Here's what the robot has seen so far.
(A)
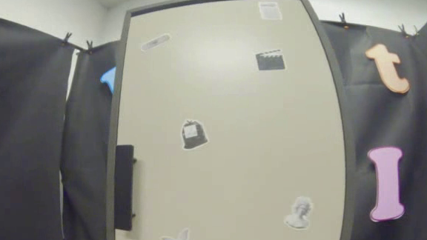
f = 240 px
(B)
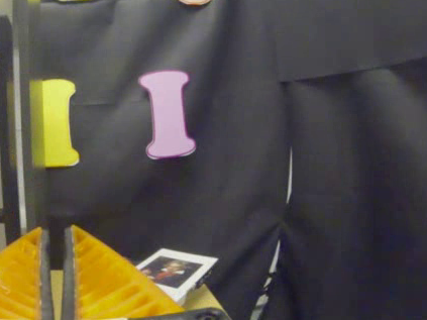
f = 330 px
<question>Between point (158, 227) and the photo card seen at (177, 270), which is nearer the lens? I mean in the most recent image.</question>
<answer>That's the photo card seen at (177, 270).</answer>
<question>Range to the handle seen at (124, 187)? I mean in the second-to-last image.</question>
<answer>Its depth is about 0.315 m.</answer>
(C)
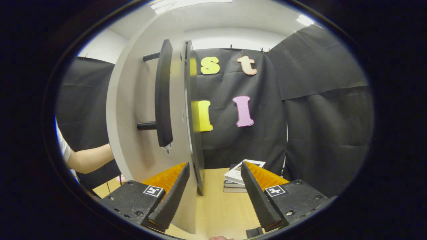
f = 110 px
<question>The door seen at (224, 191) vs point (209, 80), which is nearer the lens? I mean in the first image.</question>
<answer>Pretty sure it's the door seen at (224, 191).</answer>
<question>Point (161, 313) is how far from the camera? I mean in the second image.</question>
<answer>0.086 m.</answer>
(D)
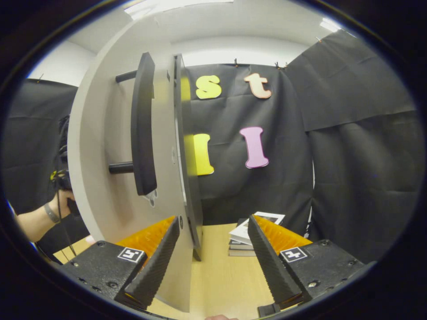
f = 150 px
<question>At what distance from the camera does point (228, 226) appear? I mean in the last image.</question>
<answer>Estimated at 0.775 m.</answer>
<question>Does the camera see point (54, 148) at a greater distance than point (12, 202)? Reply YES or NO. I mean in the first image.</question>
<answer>YES.</answer>
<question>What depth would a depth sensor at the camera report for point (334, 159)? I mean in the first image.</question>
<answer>Depth: 0.301 m.</answer>
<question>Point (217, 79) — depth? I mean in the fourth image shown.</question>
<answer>Maybe 0.884 m.</answer>
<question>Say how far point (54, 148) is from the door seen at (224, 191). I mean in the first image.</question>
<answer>My estimate is 0.972 m.</answer>
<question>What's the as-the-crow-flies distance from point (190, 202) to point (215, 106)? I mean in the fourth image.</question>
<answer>Straight line: 0.729 m.</answer>
